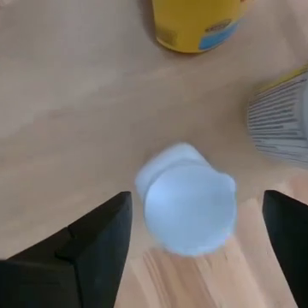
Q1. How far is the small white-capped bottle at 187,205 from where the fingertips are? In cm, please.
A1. 0.7 cm.

